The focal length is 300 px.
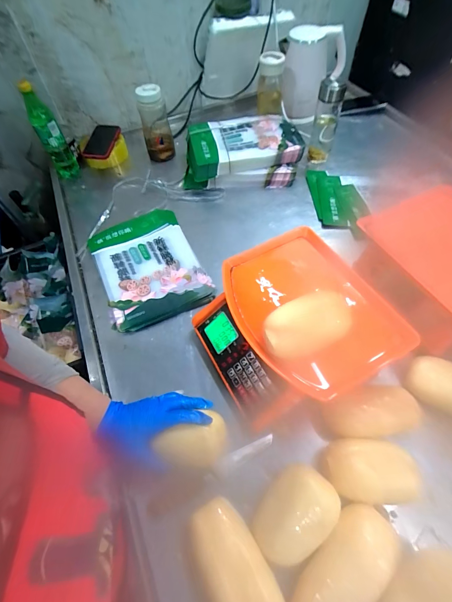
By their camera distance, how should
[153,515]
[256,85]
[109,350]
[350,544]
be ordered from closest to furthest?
1. [350,544]
2. [153,515]
3. [109,350]
4. [256,85]

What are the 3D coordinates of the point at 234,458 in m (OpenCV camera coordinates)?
(0.014, 0.255, 0.484)

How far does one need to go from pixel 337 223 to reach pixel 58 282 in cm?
67.7

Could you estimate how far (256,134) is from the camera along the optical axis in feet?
2.82

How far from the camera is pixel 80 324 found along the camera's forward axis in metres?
0.61

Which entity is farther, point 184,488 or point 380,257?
point 380,257

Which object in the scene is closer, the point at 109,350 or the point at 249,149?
the point at 109,350

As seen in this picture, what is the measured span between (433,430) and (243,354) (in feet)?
1.04

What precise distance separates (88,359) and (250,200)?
56.9 cm

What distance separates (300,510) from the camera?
37.5cm

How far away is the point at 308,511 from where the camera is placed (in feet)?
1.23

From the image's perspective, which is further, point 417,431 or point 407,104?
point 407,104

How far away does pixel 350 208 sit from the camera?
2.482ft

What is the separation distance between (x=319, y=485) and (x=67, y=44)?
108.1cm

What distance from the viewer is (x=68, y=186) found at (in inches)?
34.28

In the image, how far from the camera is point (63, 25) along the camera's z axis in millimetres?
707

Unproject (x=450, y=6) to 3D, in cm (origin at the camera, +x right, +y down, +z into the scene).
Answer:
(60.8, -79.7, 81.1)

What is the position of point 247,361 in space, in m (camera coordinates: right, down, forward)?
(0.036, 0.101, 0.505)

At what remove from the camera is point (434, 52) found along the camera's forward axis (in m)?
0.91

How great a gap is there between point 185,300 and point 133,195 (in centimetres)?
41.4

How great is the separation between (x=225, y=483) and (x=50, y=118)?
0.90m

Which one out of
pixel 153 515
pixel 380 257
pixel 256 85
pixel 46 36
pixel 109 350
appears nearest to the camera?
pixel 153 515

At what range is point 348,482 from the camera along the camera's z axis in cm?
41.3
